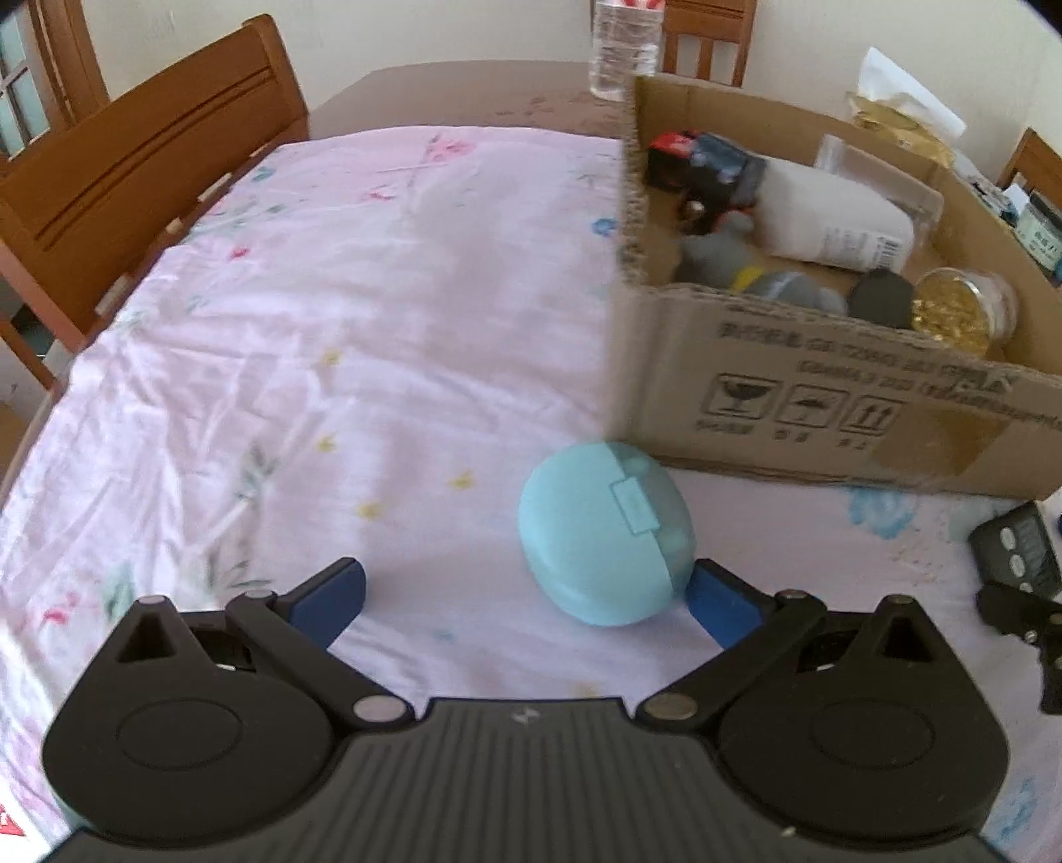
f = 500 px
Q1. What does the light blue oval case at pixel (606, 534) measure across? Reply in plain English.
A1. My estimate is 4.8 cm.

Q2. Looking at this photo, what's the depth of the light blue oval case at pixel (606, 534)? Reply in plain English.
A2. 12.9 cm or so.

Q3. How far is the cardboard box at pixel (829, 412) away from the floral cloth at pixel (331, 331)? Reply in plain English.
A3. Best guess: 19.8 cm.

